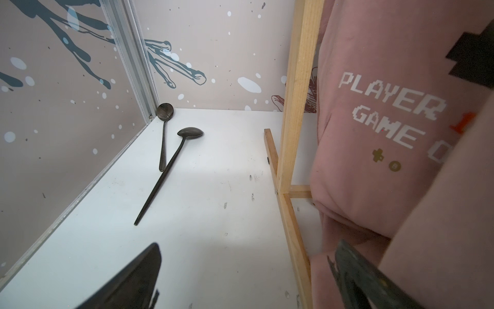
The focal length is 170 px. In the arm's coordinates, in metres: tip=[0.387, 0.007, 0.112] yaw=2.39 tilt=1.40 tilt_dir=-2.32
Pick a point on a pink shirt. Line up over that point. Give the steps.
Pink shirt: at (374, 134)
Spot straight below the gripper: (244, 308)
Gap right in the picture ~ 0.104 m
Gap up in the picture ~ 0.076 m
Picture right, in the arm's axes = (cos(yaw), sin(yaw)) = (cos(2.39), sin(2.39)) = (-0.731, 0.683)
Picture up, in the arm's axes = (-sin(yaw), cos(yaw)) = (-0.683, -0.731)
Move = gap right * picture right + gap up * picture up = 0.104 * (-0.731, 0.683) + 0.076 * (-0.683, -0.731) = (-0.128, 0.015) m
Target = tip + move = (0.387, 0.007) + (-0.128, 0.015) = (0.259, 0.022) m
Length of the move = sqrt((-0.128)**2 + 0.015**2) = 0.129 m
Lined up before the move (within 0.02 m)? 0.129 >= 0.02, so no
